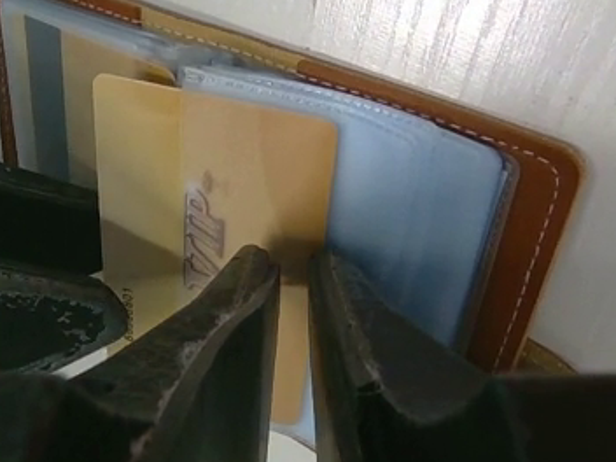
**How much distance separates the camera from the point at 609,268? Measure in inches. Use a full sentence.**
The depth of the point at 609,268 is 4.8 in.

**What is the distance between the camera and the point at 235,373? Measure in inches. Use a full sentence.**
In camera coordinates, the point at 235,373 has a depth of 3.3 in.

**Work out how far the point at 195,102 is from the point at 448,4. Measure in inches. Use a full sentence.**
Measured point to point, the point at 195,102 and the point at 448,4 are 2.2 in apart.

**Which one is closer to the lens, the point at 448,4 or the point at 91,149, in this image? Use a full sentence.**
Of the point at 448,4 and the point at 91,149, the one in front from the camera's view is the point at 448,4.

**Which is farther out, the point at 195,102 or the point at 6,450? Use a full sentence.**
Looking at the point at 195,102 and the point at 6,450, the one further back is the point at 195,102.

